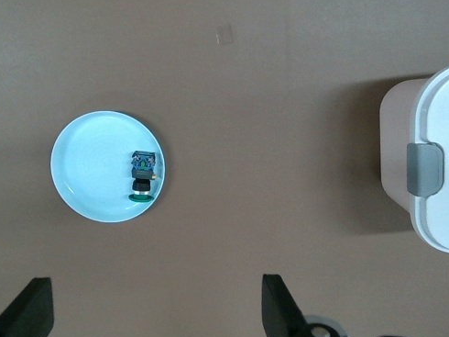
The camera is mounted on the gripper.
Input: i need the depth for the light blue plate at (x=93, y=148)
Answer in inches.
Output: approximately 22.9 in
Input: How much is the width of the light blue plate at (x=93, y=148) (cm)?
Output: approximately 18.5 cm
